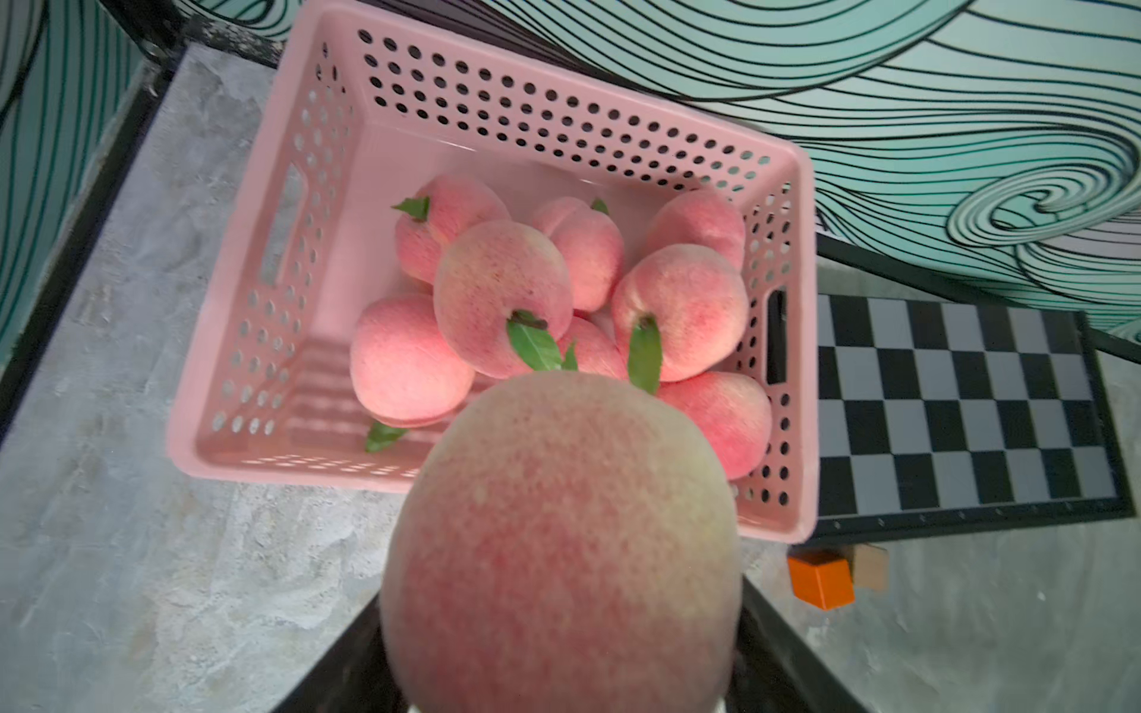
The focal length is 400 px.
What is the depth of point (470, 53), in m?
0.249
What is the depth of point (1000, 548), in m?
0.366
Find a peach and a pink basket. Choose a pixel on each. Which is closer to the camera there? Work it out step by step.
Peach: at (560, 590), depth ≈ 5.7 cm
Pink basket: at (398, 102), depth ≈ 29.1 cm
Depths: 5.7 < 29.1
Closer: peach
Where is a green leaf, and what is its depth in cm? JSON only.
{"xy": [643, 365], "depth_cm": 23.0}
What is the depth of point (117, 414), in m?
0.244
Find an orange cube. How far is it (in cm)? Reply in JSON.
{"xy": [822, 575], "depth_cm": 29.6}
